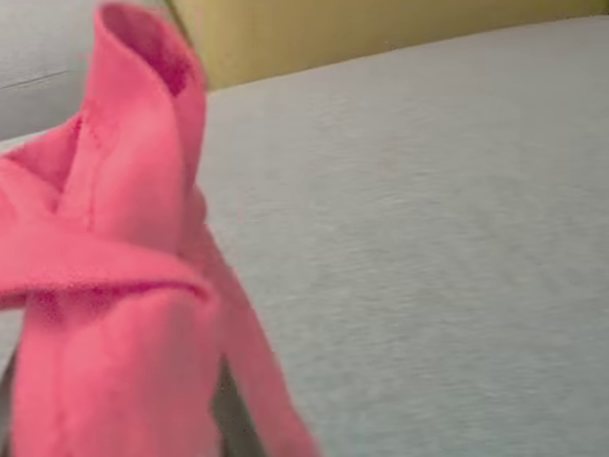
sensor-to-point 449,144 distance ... 33.4 centimetres.
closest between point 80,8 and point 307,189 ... Point 307,189.
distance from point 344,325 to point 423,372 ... 3.0 centimetres.
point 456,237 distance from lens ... 28.4 centimetres.
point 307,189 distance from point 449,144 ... 7.3 centimetres.
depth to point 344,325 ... 24.9 centimetres.
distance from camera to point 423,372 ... 23.7 centimetres.
